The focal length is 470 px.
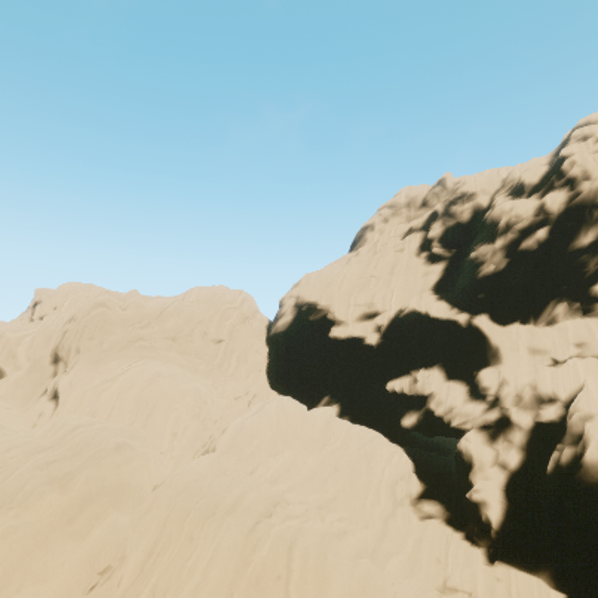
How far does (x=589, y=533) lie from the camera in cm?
2823

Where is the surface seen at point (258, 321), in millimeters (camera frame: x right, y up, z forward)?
(-4630, -2345, 53602)

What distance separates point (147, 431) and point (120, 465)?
27.6ft

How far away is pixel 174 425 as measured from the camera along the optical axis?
3434 cm

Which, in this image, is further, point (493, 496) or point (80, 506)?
point (493, 496)

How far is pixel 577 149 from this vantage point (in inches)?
1431

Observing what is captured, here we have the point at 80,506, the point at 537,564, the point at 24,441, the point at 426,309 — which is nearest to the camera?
the point at 80,506

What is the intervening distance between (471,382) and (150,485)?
2327cm

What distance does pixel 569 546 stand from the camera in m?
28.8

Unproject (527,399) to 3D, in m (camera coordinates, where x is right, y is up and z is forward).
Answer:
(14.12, -6.14, 30.92)

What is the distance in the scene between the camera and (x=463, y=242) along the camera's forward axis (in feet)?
152

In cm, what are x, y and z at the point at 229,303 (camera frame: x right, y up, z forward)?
(-806, -36, 5398)

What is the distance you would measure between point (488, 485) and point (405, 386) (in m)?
10.4

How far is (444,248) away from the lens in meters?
46.8

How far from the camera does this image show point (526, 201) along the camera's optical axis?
123 feet

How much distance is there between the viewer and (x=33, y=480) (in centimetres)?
2213

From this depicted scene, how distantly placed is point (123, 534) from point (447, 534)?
63.5ft

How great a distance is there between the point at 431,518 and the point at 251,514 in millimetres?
14020

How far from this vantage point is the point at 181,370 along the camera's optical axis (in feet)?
131

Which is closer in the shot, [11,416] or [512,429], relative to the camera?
[512,429]

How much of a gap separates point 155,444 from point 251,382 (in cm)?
1755

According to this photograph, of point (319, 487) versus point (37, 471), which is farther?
point (319, 487)

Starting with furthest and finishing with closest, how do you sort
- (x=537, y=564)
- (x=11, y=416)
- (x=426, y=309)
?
(x=426, y=309)
(x=11, y=416)
(x=537, y=564)
